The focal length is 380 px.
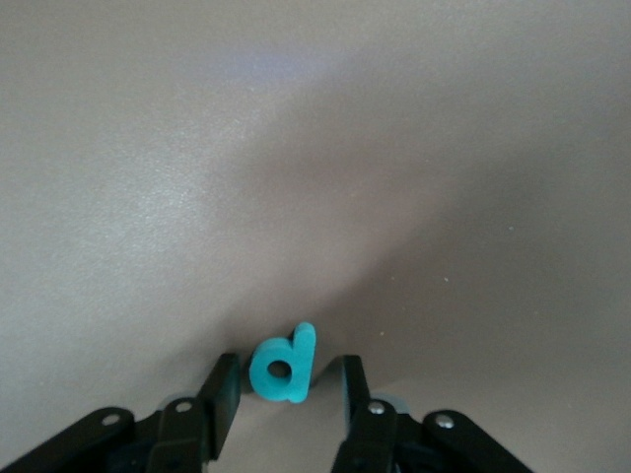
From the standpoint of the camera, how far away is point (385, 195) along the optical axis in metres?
0.149

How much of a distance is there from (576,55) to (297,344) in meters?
0.152

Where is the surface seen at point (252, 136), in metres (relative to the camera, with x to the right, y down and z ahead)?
(-0.025, -0.039, 0.145)

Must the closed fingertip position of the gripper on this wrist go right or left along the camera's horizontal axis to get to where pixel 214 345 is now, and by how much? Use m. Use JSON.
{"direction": "left", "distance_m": 0.032}

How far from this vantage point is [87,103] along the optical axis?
14.2 centimetres

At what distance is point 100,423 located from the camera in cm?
10.5

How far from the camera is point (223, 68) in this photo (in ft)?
0.462

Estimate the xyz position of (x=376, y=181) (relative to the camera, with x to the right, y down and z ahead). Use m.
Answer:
(0.023, -0.022, 0.148)

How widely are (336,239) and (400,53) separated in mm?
74

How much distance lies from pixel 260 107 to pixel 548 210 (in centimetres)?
12.0

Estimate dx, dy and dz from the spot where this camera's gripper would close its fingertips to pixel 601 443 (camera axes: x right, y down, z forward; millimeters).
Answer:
(136, 31, 3)

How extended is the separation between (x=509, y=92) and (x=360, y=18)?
2.46 inches

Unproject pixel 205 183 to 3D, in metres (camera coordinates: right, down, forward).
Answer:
(-0.043, -0.021, 0.147)

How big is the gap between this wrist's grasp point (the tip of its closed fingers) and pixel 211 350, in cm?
3.6

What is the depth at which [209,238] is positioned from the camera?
0.494 feet

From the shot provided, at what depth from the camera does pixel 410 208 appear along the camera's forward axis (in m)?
0.150

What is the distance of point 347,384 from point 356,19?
13.2 centimetres

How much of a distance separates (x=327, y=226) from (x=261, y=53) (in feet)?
0.226

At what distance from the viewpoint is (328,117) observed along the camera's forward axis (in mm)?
144

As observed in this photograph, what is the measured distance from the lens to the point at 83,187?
14.7cm

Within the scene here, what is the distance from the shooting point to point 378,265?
0.153 metres

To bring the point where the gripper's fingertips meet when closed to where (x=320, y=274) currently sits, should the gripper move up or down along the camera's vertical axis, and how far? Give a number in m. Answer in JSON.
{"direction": "up", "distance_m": 0.045}
